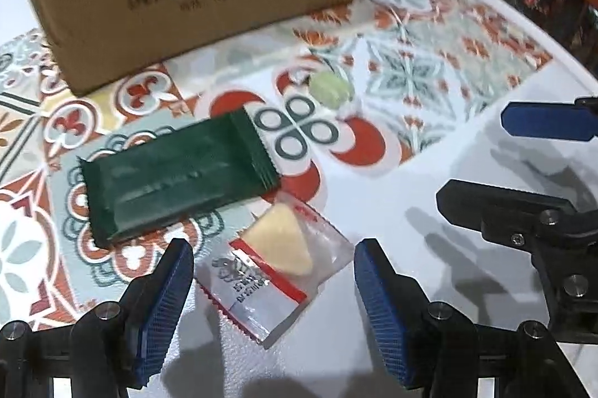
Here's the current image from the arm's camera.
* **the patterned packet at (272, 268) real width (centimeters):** 3.8
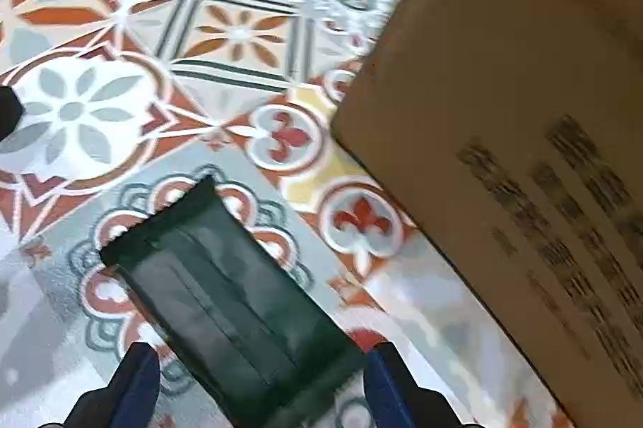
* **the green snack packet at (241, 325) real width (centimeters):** 4.8
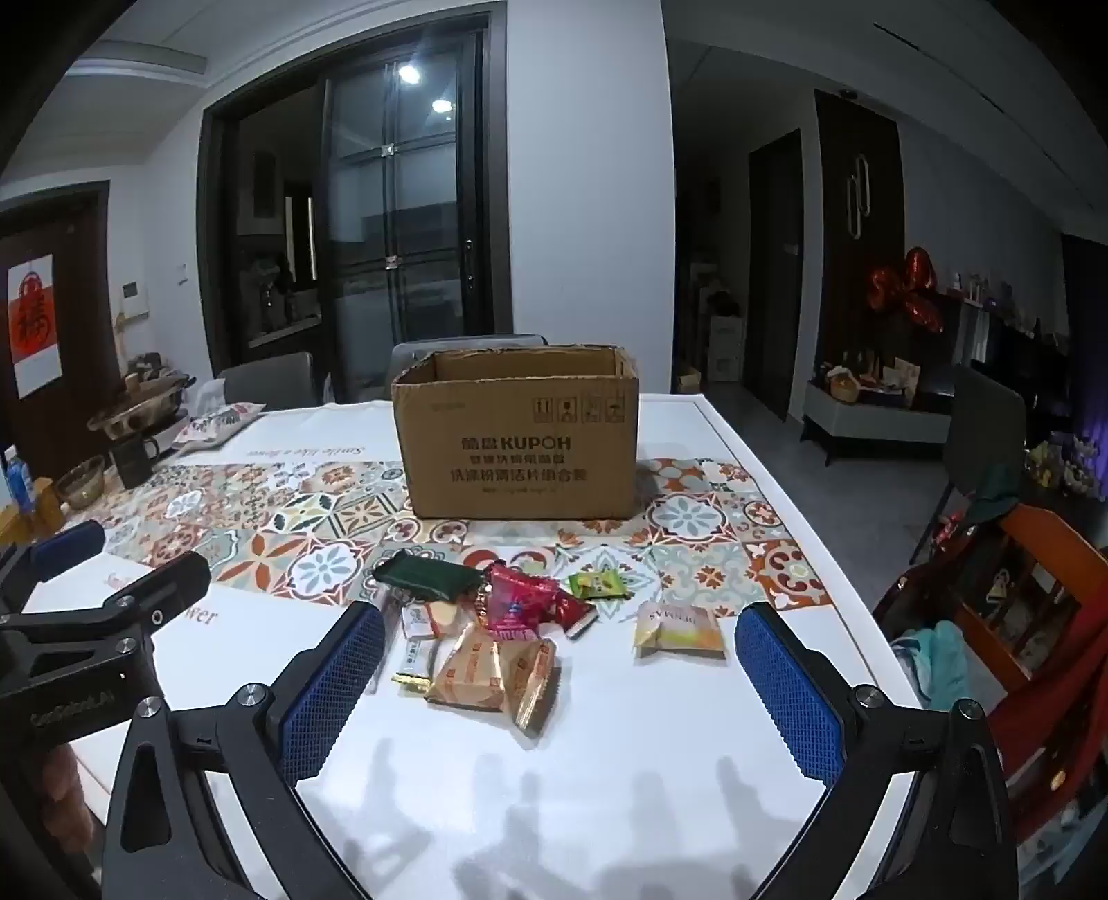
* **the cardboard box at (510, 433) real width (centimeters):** 22.8
